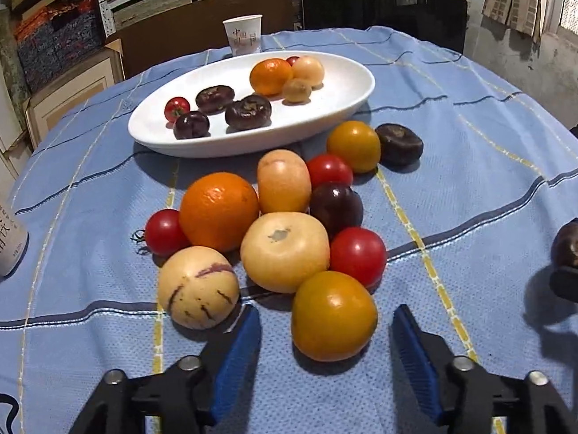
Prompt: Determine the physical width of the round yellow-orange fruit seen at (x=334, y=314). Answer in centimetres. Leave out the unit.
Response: 3.4

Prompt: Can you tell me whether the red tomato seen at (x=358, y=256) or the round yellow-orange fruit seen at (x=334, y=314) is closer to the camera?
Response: round yellow-orange fruit

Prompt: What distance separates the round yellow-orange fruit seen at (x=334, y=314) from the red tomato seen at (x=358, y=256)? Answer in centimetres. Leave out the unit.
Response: 3.7

